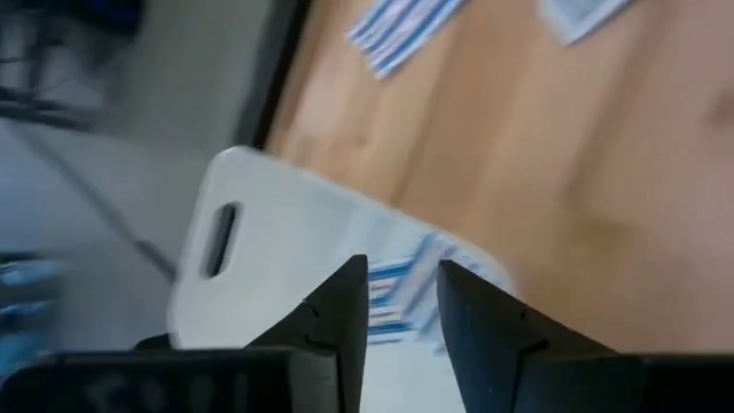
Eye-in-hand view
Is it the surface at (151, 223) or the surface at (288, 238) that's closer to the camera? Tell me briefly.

The surface at (288, 238) is in front.

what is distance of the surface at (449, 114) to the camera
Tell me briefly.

About 0.8 feet.

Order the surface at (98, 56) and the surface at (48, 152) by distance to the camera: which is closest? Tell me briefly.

The closer one is the surface at (98, 56).

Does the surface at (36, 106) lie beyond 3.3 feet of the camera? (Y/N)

Y

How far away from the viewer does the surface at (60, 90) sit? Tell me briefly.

The depth is 8.4 feet.

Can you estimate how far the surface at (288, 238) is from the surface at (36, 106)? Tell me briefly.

Approximately 9.6 feet.

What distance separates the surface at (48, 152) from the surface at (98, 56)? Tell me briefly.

About 3.0 feet, straight-line.

